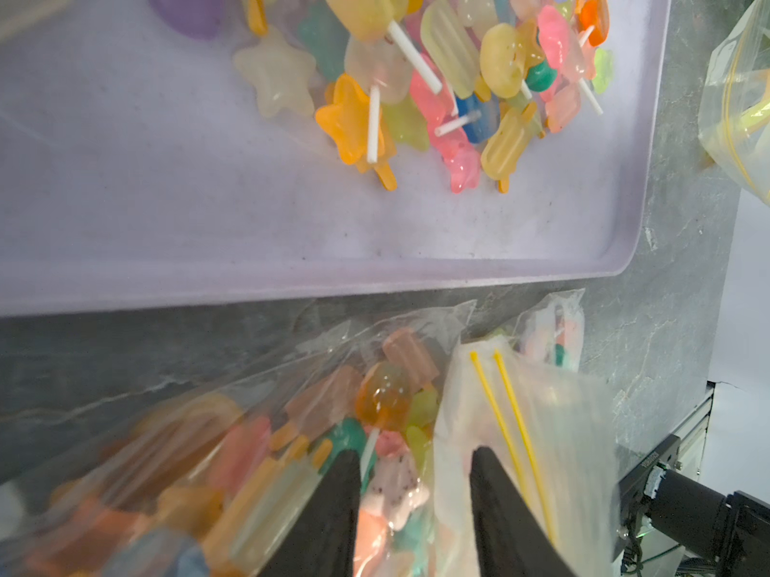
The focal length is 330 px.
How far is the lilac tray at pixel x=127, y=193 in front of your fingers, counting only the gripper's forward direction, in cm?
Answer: Around 1.3 centimetres.
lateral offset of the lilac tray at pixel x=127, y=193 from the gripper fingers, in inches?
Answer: 2.6 inches left.
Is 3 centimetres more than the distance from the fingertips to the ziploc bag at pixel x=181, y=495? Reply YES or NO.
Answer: NO.
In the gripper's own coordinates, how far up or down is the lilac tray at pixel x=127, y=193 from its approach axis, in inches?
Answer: 2.8 inches up.
